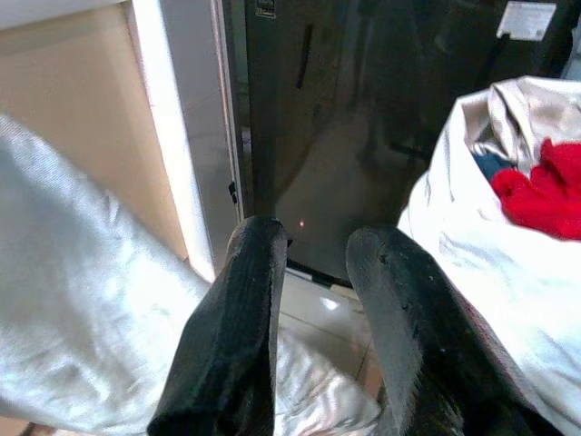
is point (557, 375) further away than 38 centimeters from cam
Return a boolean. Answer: False
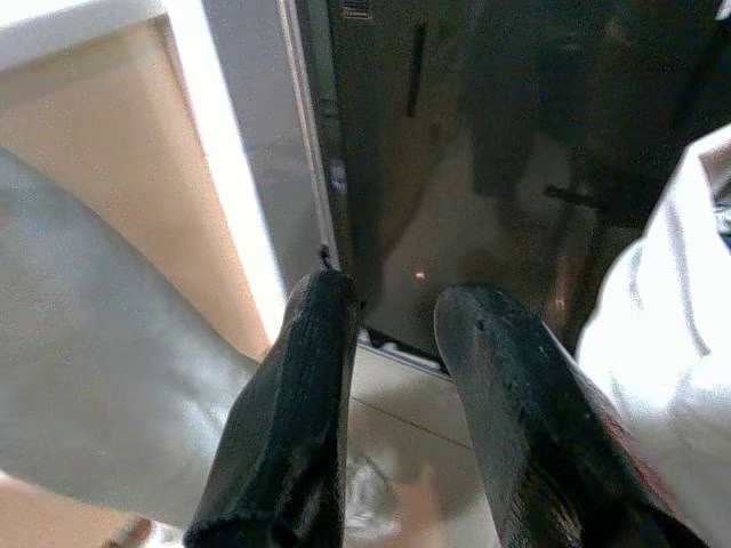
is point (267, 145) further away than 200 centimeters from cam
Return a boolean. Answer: False
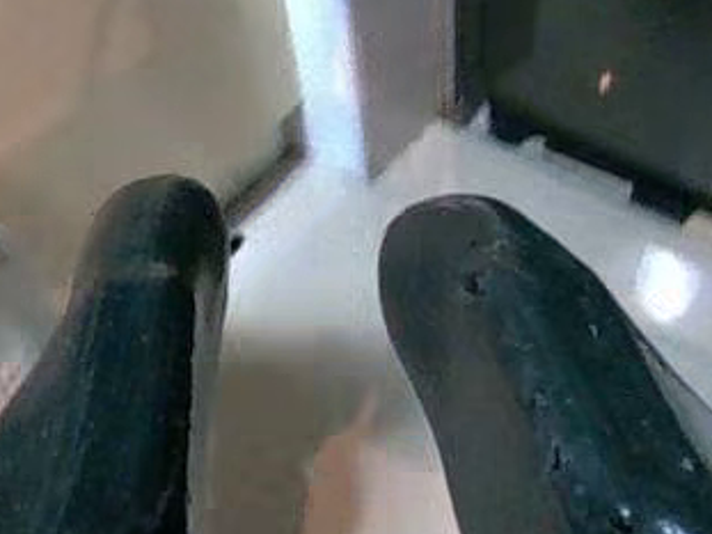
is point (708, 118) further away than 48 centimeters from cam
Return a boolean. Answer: True
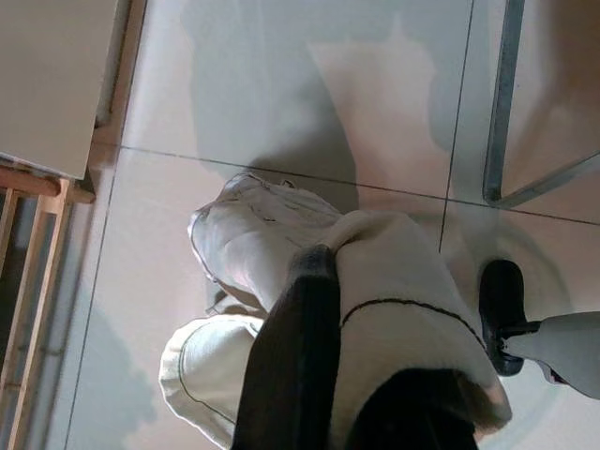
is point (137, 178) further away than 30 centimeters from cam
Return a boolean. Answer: True
